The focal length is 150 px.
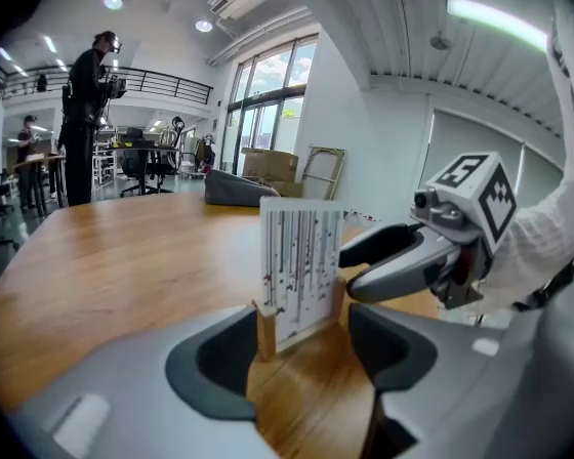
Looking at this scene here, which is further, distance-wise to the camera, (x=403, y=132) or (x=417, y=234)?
(x=403, y=132)

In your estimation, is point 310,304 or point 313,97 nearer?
point 310,304

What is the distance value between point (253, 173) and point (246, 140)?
2228 millimetres

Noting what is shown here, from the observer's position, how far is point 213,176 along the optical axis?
21.93 inches

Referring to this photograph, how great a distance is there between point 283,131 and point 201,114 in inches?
144.46

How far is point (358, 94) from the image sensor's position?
77.55 inches

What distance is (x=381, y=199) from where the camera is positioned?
2.149 meters

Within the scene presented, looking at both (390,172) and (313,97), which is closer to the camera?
(390,172)

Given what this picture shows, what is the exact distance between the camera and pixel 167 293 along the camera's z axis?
0.179 metres

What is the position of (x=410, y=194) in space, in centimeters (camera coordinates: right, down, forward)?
(183.0, -54.0, 187.6)

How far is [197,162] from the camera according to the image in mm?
4412

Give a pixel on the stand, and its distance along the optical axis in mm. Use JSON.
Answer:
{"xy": [267, 334], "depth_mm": 121}

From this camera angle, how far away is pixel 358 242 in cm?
17.8

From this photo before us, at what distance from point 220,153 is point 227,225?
542.1 cm

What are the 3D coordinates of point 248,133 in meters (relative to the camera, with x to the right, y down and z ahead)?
(-1.124, -2.720, 3.976)

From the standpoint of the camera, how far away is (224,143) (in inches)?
181.94

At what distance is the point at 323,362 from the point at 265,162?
256.5cm

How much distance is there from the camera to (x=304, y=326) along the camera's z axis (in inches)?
5.81
